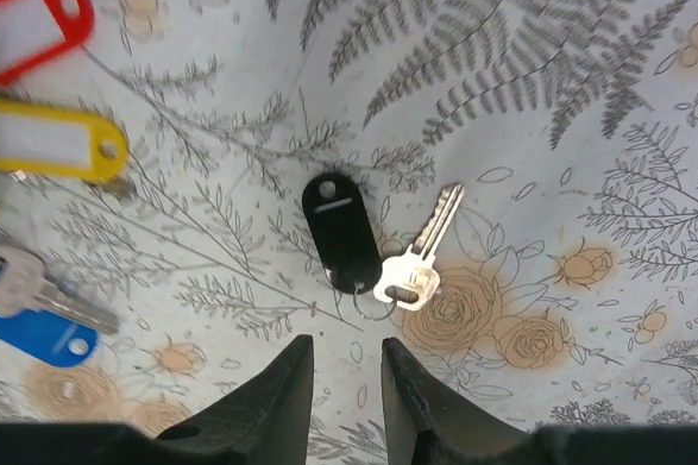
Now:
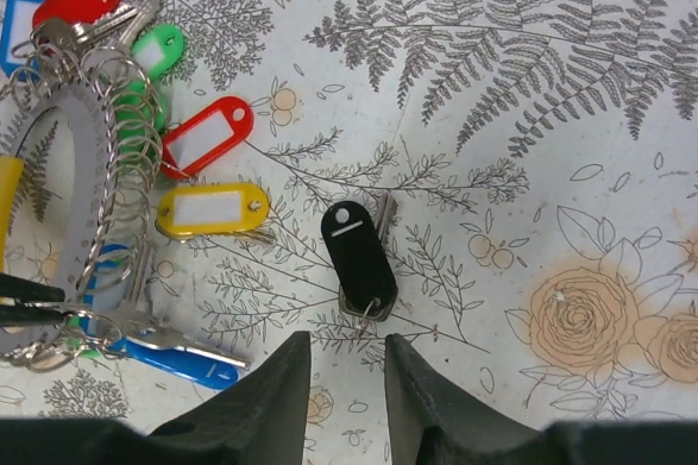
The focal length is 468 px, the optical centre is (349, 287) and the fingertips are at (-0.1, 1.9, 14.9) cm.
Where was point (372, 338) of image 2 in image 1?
[248, 306]
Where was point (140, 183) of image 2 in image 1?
out of view
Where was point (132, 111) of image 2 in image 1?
out of view
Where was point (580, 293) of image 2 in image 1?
[457, 289]
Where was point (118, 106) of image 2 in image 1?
out of view
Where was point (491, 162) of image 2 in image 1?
[400, 144]
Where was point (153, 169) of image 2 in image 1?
out of view
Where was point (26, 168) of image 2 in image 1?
out of view
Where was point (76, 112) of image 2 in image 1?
out of view
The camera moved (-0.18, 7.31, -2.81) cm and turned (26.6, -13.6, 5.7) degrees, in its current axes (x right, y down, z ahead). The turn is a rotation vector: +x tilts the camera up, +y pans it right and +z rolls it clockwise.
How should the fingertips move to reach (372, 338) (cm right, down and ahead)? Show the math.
In image 1: (248, 306)
Lens distortion: small
Without the rotation = (248, 306) rotated by (-26.6, 13.6, -5.7) degrees = (371, 549)
Parallax in y = 549 - 338 = 211 px
Pixels from centre = 549 - 287 = 262 px
Depth = (focal length × move down - pixels from centre × move ahead) / parallax = (468 × 7.31 - 262 × (-2.81)) / 211 = (3421.08 - (-736.22)) / 211 = 4157.3 / 211 = 19.7 cm
Right of the camera = (x - centre x) × depth / focal length = (372 - 349) × 19.7 / 468 = 1.0 cm
Down from the camera = (y - centre y) × depth / focal length = (338 - 287) × 19.7 / 468 = 2.1 cm
Offset = (right, down, depth) - fingertips = (1.0, 2.1, 19.7) - (-0.1, 1.9, 14.9) = (1.1, 0.2, 4.8) cm
Between the fingers? no
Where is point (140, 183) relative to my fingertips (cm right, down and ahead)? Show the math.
In image 1: out of view, so can't triangulate
Estimated depth ≈ 19.4 cm
Right of the camera = (x - centre x) × depth / focal length = (140 - 349) × 19.4 / 468 = -8.7 cm
Down from the camera = (y - centre y) × depth / focal length = (183 - 287) × 19.4 / 468 = -4.3 cm
Offset = (right, down, depth) - fingertips = (-8.7, -4.3, 19.4) - (-0.1, 1.9, 14.9) = (-8.6, -6.2, 4.5) cm
Between the fingers? no
